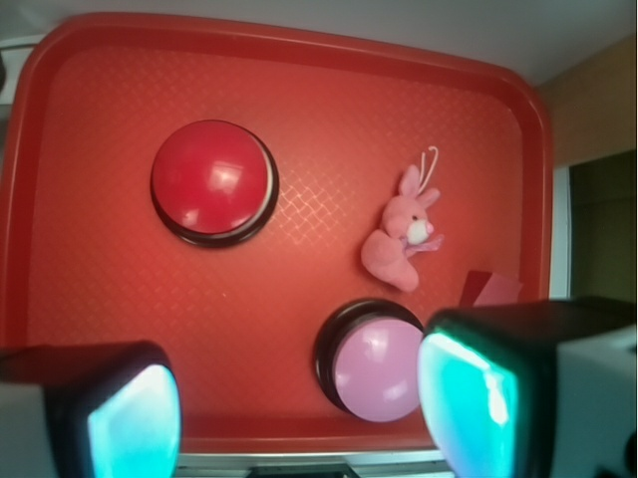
Let me know whether point (254,337) is farther from the camera than 41 centimeters.
Answer:
no
How much is the distance from point (254,337) to point (469,115)? Measure in centimeters. Answer in a sentence.
Answer:
The estimated distance from point (469,115) to point (254,337) is 24.7 centimeters.
Compute the depth of point (357,356) in camera coordinates. Measure in centimeters. Answer in a sentence.
Answer:
Measured from the camera, point (357,356) is 21.4 centimeters away.
I wonder if point (83,153) is further away from the camera than point (469,115).
Answer:
no
Camera-to-point (259,248) range? Measure in centimeters. Answer in a sentence.
Answer:
The scene depth at point (259,248) is 23.8 centimeters.
Let me know the depth of point (201,253). Measure in centimeters. Answer in a sentence.
Answer:
Point (201,253) appears at a camera distance of 23.2 centimeters.
Where along the depth axis is point (275,211), counting from the camera? Measure in centimeters. Answer in a sentence.
Answer:
The range from the camera to point (275,211) is 24.0 centimeters.
